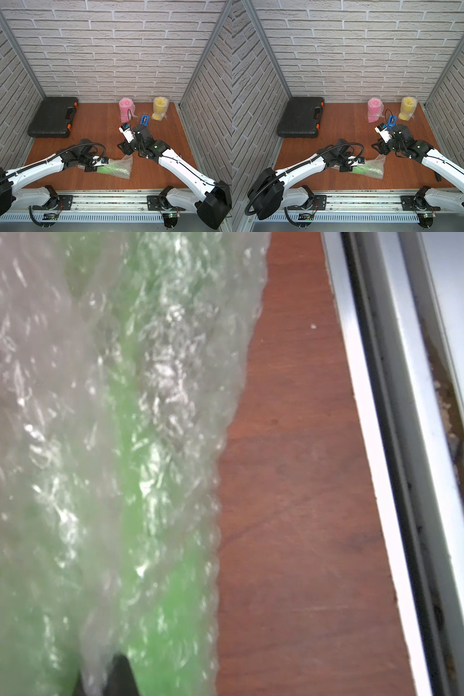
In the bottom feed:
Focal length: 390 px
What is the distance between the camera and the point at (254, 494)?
0.187 m.
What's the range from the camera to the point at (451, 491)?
0.203 m.
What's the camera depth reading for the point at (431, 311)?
0.214 m.
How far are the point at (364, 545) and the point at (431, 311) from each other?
0.105 m.
